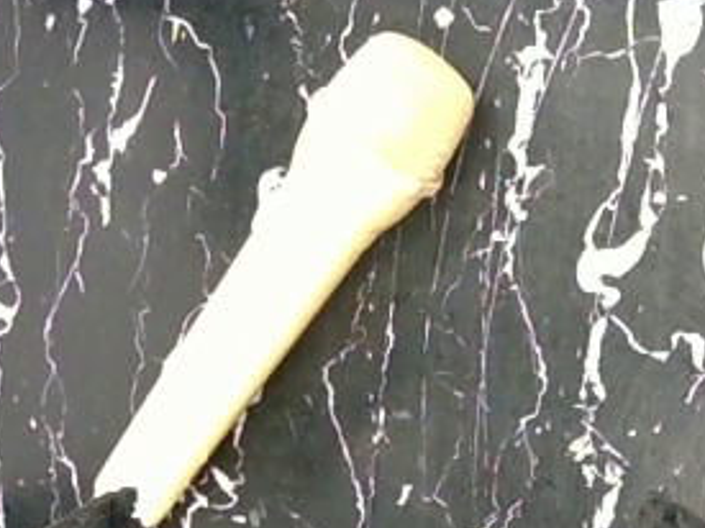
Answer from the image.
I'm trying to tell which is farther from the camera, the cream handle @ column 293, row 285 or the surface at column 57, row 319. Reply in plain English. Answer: The surface at column 57, row 319, by depth.
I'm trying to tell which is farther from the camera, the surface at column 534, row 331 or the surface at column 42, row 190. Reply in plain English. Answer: The surface at column 42, row 190, by depth.
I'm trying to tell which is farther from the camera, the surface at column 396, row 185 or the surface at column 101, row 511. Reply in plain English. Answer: The surface at column 396, row 185, by depth.
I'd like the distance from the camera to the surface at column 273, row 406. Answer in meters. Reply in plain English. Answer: I'd estimate 0.387 m.
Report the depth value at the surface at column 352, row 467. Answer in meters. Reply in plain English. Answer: 0.368 m, roughly.
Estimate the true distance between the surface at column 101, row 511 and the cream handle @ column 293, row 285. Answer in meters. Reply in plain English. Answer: 0.212 m
